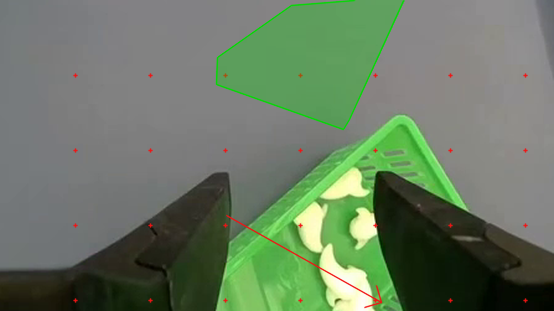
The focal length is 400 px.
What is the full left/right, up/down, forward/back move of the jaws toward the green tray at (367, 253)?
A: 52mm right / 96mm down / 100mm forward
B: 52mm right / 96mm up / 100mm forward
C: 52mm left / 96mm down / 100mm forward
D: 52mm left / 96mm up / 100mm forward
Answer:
A
